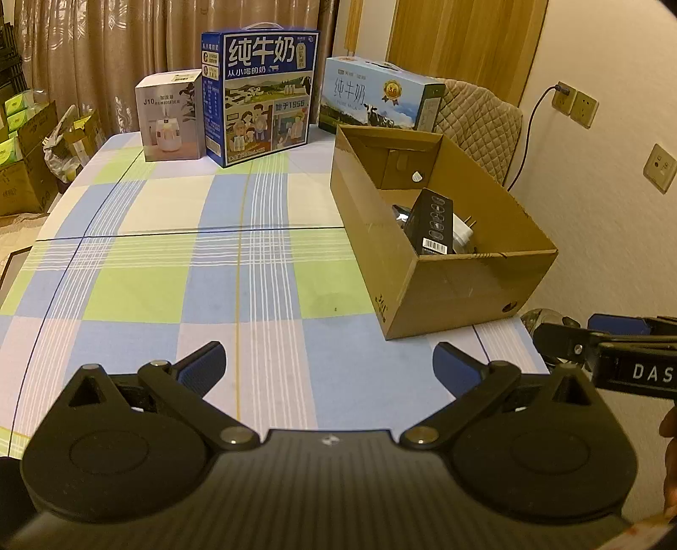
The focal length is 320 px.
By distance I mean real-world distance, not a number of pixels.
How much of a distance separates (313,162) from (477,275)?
46.2cm

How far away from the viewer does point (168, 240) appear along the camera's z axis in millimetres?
439

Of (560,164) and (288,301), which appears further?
(560,164)

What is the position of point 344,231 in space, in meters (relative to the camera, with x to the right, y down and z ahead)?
(0.022, -0.058, 0.503)

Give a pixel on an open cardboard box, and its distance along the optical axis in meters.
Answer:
[462, 291], 0.320 meters

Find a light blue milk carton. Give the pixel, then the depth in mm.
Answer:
(376, 95), 643 mm

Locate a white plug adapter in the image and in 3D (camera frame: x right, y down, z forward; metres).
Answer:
(463, 231), at (0.199, -0.055, 0.441)

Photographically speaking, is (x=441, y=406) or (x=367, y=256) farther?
(x=367, y=256)

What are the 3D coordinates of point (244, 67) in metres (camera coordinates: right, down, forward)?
(-0.157, -0.367, 0.481)

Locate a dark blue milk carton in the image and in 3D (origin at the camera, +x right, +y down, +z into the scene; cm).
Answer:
[260,92], at (-13.6, -34.2, 54.0)

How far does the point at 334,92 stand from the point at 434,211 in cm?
52.4

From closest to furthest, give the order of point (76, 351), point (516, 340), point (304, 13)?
point (76, 351) → point (516, 340) → point (304, 13)

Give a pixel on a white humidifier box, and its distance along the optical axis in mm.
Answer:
[169, 123], 544 mm

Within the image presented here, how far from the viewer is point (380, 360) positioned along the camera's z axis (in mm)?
342

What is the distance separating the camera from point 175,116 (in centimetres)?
53.6

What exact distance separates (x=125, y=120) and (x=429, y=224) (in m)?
1.792

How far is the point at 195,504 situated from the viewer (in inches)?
1.50

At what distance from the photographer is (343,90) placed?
0.688 m

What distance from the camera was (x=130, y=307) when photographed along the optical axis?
13.54 inches

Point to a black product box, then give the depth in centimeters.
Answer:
(434, 221), 34.5 centimeters

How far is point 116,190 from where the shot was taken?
20.30 inches

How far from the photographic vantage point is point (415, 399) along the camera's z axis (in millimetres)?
311

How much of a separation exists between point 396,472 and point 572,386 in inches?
2.49
